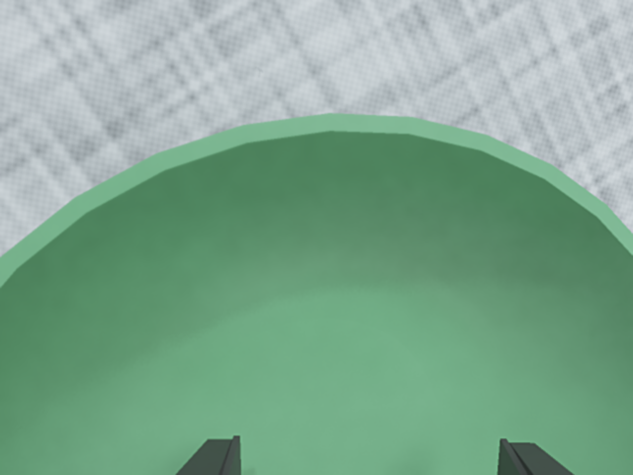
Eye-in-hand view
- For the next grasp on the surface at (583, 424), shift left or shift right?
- right
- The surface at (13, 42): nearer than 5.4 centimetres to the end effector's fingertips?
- no
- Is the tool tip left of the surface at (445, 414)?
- yes
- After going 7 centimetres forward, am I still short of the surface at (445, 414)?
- no
